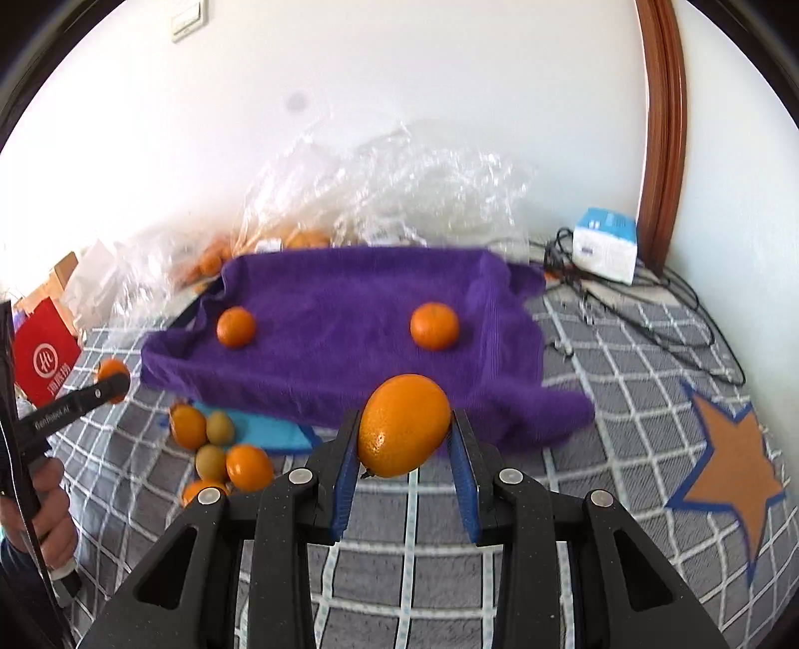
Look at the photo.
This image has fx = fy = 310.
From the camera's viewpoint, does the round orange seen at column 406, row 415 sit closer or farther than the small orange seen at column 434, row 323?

Closer

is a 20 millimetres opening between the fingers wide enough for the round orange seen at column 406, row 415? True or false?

False

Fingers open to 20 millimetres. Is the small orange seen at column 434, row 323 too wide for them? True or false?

True

